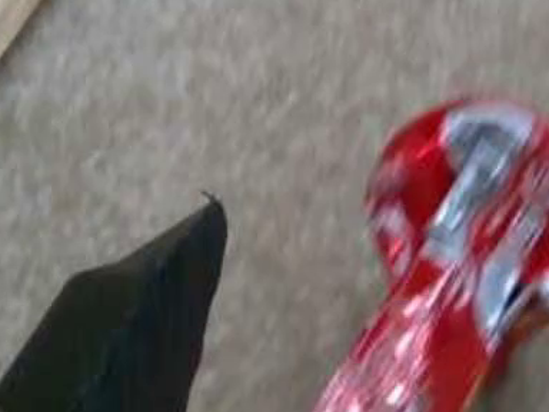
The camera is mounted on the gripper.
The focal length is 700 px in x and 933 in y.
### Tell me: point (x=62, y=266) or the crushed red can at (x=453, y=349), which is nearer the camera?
The crushed red can at (x=453, y=349)

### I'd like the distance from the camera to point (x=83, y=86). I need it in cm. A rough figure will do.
Around 30 cm

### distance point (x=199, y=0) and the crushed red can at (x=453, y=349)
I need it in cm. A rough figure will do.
Around 21 cm

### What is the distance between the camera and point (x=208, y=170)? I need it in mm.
Around 270 mm

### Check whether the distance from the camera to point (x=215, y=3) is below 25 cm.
No

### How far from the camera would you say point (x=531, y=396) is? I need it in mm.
Around 206 mm

